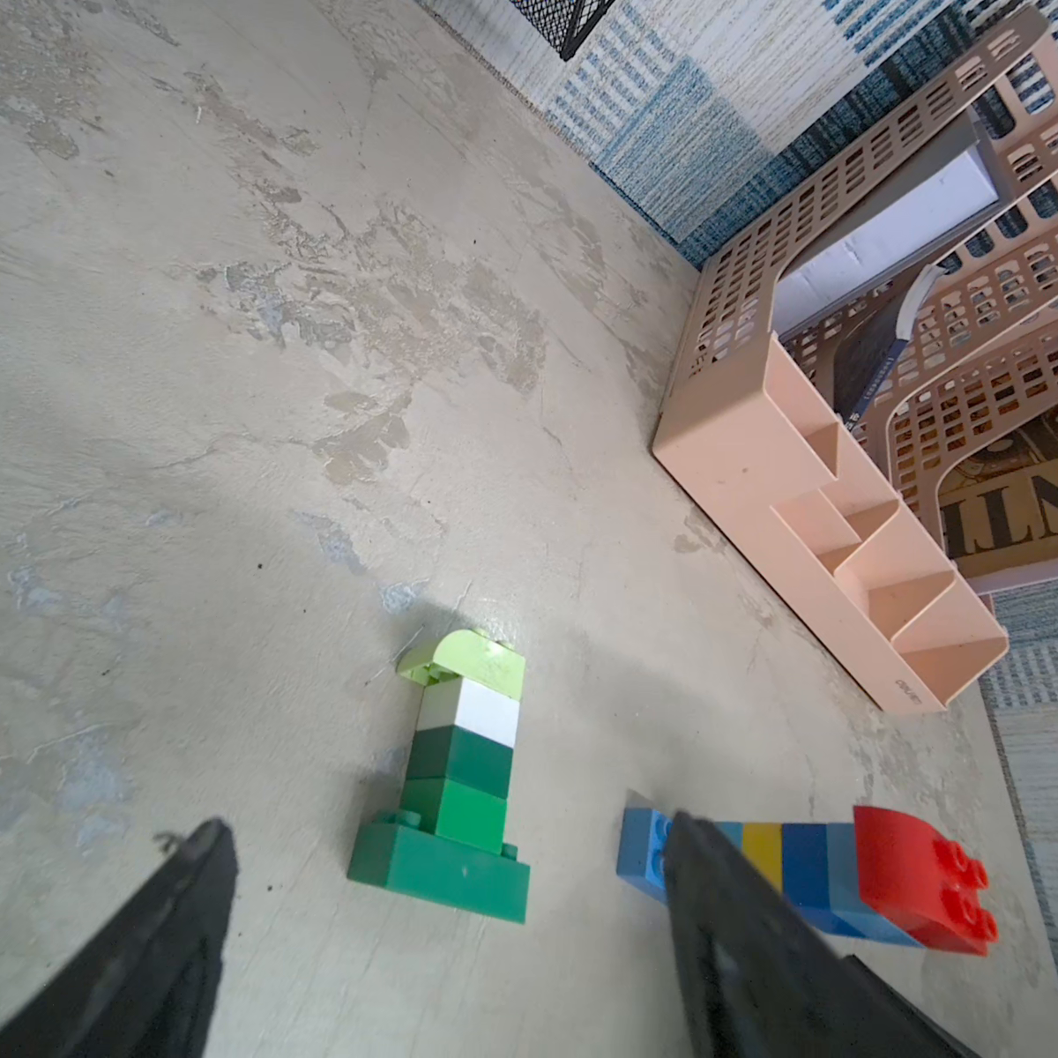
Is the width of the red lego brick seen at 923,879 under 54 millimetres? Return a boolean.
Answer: True
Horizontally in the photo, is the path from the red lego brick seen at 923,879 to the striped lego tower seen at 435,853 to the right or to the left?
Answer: left
